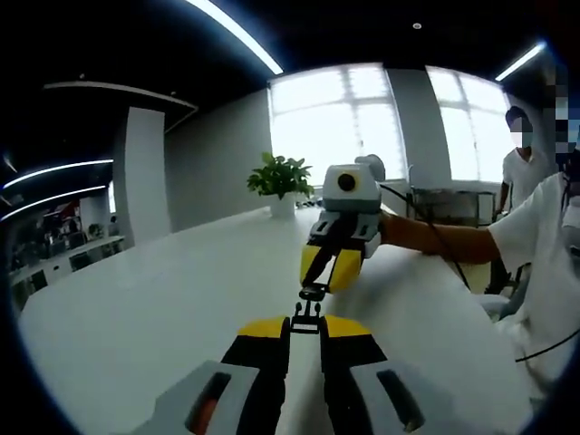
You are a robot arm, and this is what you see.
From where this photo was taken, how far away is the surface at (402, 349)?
Around 12.2 cm.
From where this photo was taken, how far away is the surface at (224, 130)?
Around 250.3 cm.
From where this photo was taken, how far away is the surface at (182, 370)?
Around 11.3 cm.
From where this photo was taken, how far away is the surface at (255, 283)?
Around 28.9 cm.
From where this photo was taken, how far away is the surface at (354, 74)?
Around 190.9 cm.
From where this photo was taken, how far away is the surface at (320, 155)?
Around 234.7 cm.
